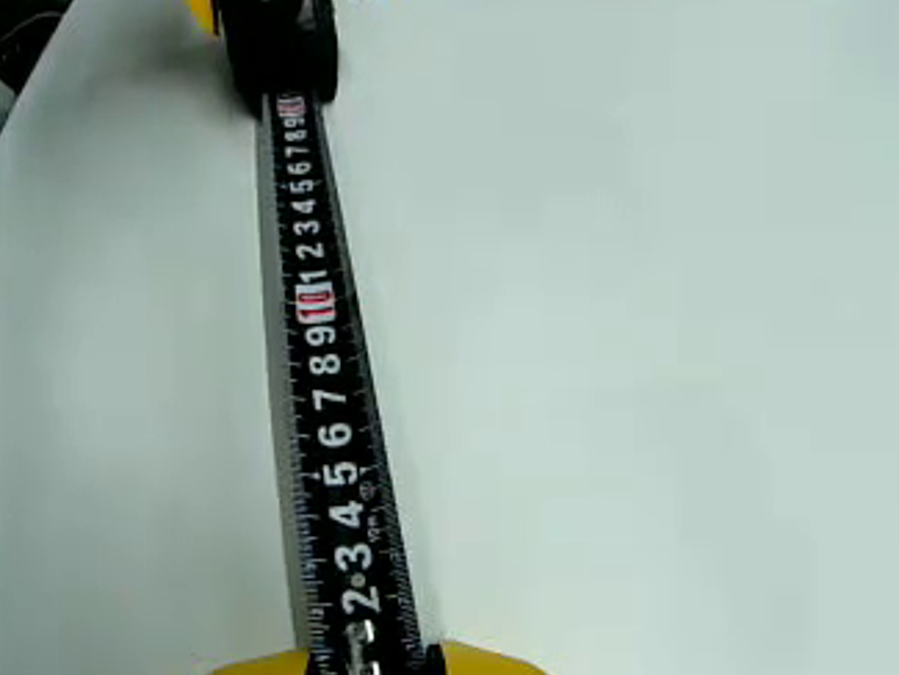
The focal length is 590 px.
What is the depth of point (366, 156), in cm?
20.1
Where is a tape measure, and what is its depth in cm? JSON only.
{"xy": [363, 640], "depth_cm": 10.9}
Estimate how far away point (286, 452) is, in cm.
14.7
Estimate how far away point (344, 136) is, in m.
0.207
